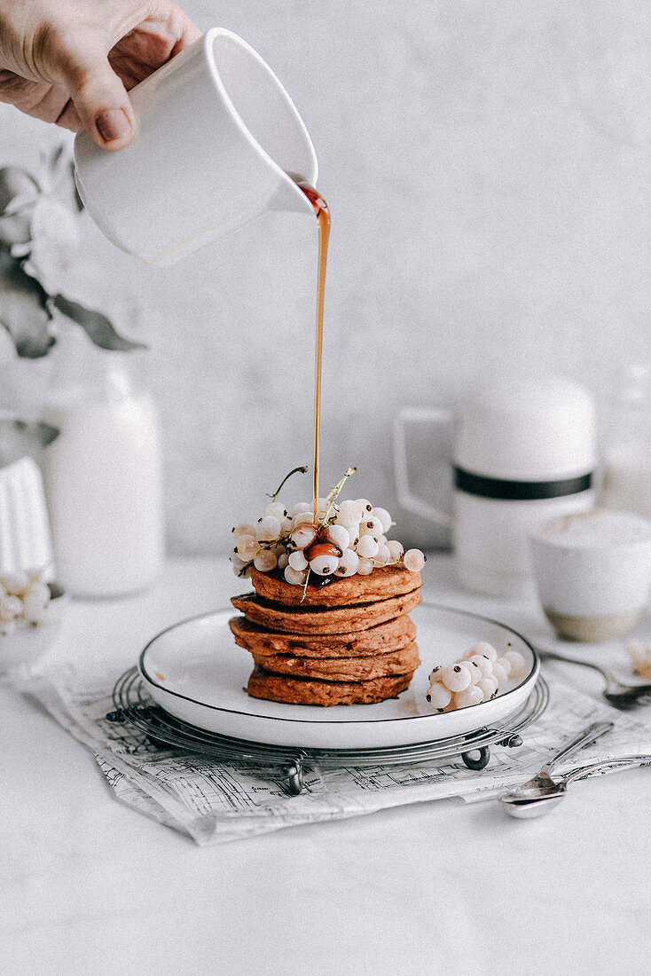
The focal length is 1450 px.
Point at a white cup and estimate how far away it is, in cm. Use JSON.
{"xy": [200, 154], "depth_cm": 65.2}
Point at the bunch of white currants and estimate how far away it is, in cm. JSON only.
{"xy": [320, 540], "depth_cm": 71.9}
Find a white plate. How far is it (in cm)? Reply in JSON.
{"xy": [402, 720], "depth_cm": 68.6}
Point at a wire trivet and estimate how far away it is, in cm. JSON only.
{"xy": [321, 758], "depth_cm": 69.4}
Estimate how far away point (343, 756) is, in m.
0.695
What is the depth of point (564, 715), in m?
0.771
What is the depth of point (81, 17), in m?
0.687
